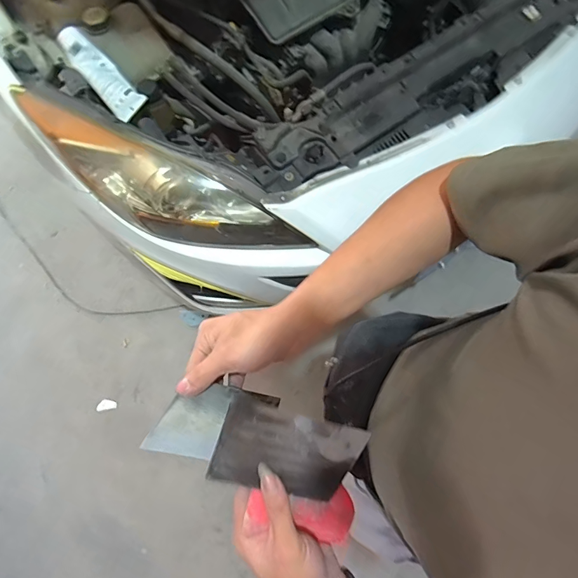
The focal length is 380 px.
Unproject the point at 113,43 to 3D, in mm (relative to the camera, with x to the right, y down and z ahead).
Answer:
(-384, -537, 839)

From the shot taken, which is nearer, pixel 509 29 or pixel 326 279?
pixel 326 279

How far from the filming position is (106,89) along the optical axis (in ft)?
2.569

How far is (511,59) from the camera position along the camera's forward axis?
851mm

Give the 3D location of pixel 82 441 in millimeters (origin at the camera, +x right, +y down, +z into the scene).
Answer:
(-721, 534, 1341)

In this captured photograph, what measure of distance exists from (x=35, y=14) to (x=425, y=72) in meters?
0.859

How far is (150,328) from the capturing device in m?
1.455

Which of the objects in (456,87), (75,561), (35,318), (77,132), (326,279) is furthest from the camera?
(35,318)

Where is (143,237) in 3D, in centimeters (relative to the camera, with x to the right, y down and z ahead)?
(-32.6, -11.4, 85.7)

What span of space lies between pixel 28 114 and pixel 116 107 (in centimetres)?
16.6

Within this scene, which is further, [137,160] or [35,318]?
[35,318]

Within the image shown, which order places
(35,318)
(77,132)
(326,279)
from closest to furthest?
(326,279) < (77,132) < (35,318)

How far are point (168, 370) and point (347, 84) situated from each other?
3.569ft

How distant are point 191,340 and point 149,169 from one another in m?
0.771

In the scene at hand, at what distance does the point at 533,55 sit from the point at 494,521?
3.403ft

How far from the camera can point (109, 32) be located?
0.835 metres

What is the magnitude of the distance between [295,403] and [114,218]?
29.89 inches

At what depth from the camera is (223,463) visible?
342mm

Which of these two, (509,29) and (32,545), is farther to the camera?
(32,545)

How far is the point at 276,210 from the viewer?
0.781 meters

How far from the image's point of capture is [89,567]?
4.018ft

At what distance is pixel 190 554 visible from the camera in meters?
1.260

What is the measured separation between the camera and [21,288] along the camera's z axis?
1.492 metres
